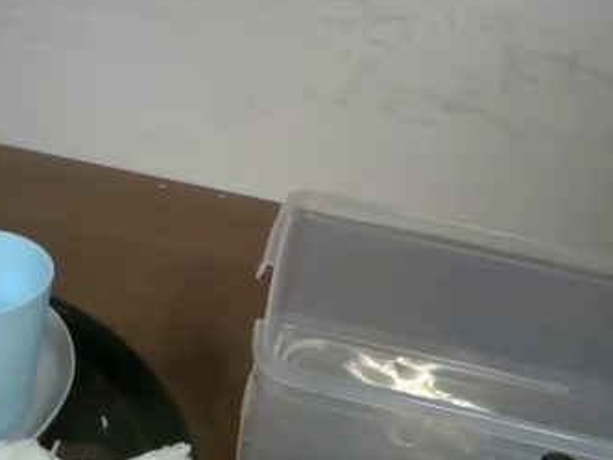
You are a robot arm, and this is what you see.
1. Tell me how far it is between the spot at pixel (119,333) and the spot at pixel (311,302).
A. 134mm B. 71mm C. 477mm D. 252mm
A.
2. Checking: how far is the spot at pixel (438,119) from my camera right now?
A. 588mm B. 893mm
A.
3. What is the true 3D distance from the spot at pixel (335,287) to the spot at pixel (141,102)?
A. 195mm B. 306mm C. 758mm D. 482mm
B.
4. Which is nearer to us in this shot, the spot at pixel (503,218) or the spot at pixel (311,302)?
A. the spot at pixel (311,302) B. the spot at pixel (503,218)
A.
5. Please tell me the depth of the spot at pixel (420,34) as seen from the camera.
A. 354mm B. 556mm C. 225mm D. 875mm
B.
